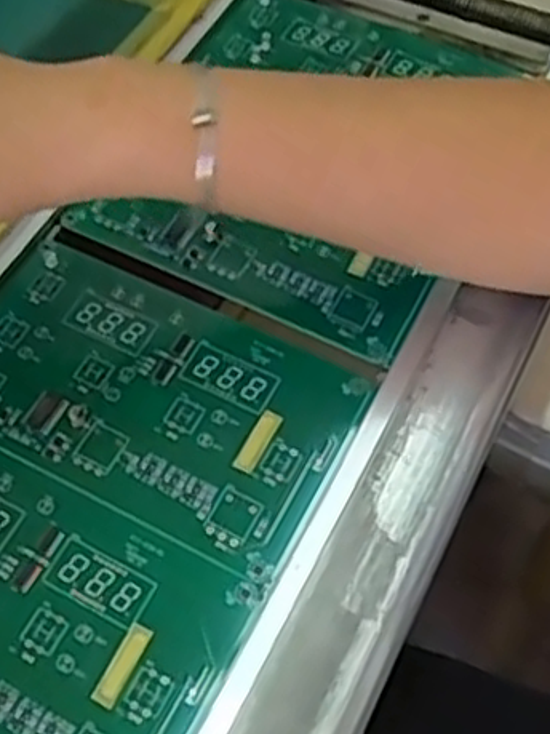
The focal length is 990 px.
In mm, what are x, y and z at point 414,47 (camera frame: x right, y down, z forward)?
(77, -177, 547)

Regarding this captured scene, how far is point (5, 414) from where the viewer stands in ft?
1.336

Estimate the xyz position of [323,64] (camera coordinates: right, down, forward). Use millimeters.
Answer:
(27, -167, 543)

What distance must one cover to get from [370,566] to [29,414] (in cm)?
15.3

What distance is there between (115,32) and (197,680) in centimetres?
36.1

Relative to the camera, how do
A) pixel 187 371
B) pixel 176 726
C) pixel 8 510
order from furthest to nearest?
1. pixel 187 371
2. pixel 8 510
3. pixel 176 726

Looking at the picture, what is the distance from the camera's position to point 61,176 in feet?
1.119

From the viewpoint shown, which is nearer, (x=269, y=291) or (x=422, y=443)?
(x=422, y=443)

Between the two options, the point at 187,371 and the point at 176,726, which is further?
the point at 187,371

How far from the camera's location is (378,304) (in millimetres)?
446

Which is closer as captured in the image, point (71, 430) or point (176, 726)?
point (176, 726)

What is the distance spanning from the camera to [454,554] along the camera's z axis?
0.846 metres

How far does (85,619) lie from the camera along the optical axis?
1.185ft

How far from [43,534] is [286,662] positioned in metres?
0.106

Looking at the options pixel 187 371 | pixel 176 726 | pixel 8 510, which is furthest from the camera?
pixel 187 371

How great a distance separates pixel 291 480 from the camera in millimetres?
396

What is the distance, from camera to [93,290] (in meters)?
0.447

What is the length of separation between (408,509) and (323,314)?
4.14 inches

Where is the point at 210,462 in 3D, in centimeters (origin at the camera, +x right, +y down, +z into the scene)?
(-2.6, 3.9, 39.8)

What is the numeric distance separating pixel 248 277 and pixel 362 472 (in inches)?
4.51

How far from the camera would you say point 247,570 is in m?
0.374

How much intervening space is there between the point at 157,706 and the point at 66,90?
0.218 metres

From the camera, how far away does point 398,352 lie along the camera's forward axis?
0.431 m
